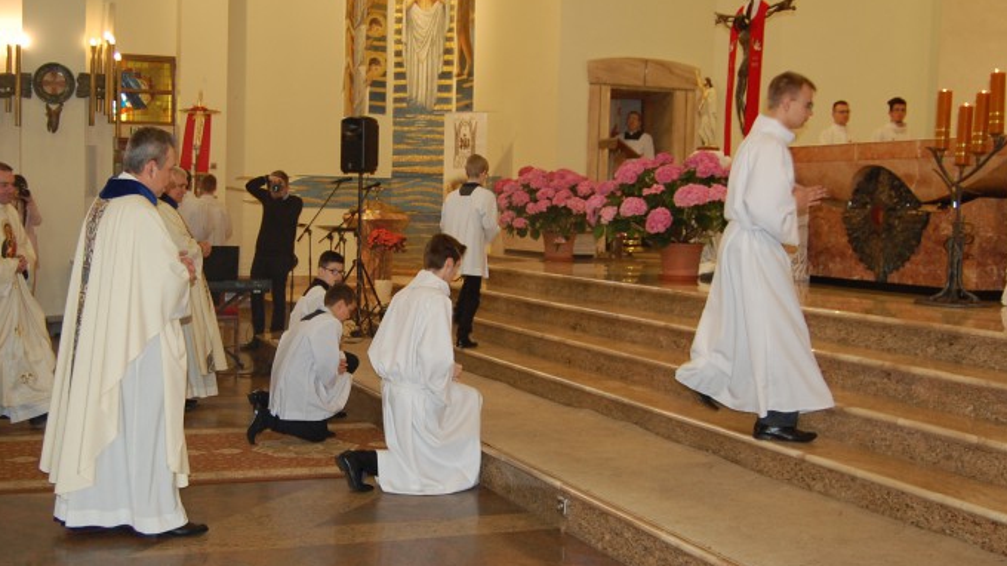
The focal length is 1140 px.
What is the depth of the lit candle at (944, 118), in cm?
690.2
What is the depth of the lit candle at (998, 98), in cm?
652.7
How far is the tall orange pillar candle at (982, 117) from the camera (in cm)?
661.3
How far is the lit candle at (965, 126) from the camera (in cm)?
667.2
